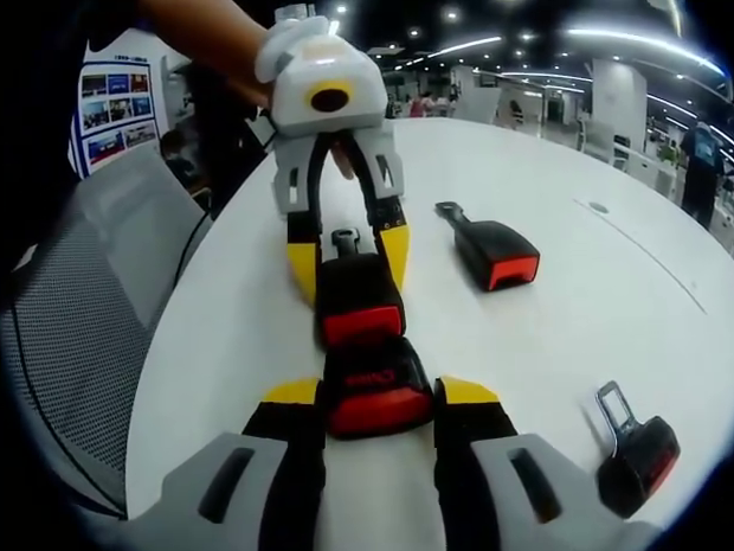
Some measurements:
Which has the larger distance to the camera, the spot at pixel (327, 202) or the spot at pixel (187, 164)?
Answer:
the spot at pixel (187, 164)
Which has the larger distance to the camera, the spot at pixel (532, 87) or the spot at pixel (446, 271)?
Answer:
the spot at pixel (532, 87)
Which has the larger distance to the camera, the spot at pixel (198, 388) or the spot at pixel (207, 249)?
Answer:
the spot at pixel (207, 249)
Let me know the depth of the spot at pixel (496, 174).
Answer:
approximately 16.4 inches
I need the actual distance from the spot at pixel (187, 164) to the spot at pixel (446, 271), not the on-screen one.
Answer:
approximately 77.3 inches
